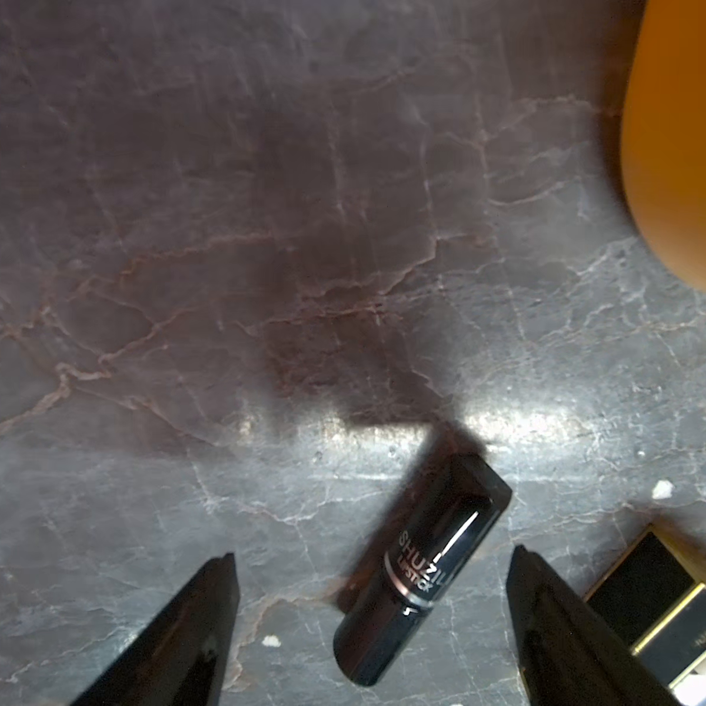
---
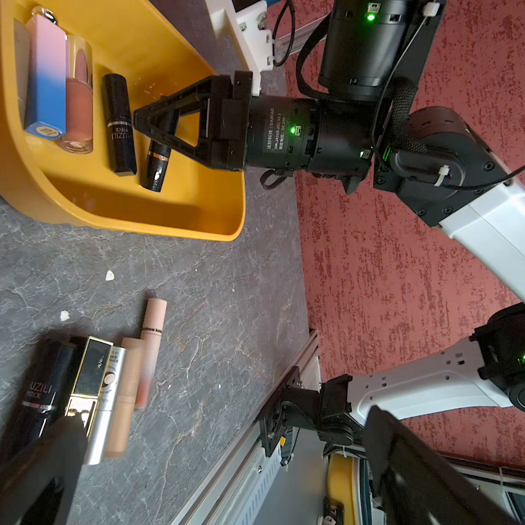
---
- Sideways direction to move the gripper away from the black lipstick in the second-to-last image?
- Left.
